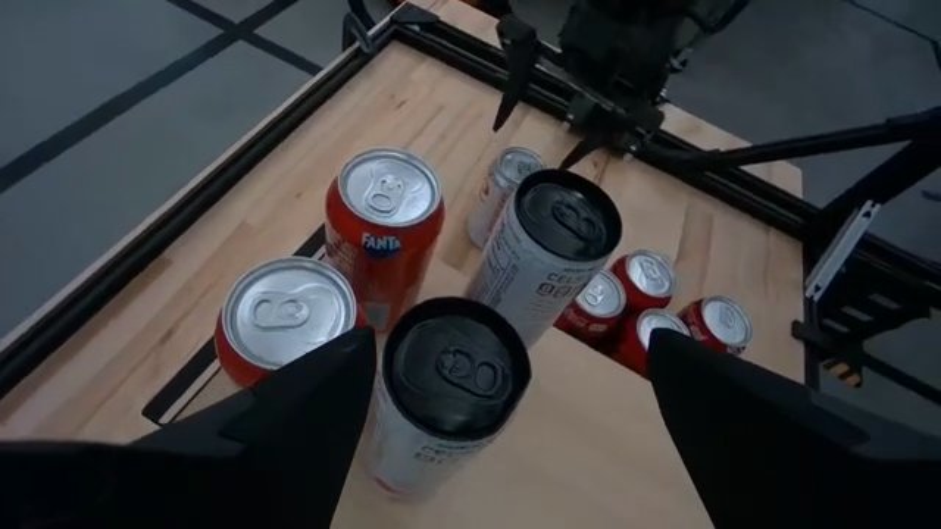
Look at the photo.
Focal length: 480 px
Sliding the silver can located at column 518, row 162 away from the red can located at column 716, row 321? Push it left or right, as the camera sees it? Left
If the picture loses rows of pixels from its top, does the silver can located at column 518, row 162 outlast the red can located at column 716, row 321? No
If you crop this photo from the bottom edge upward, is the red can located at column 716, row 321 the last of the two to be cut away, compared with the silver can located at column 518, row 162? No
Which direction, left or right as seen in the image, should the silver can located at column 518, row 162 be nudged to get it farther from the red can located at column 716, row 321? Left
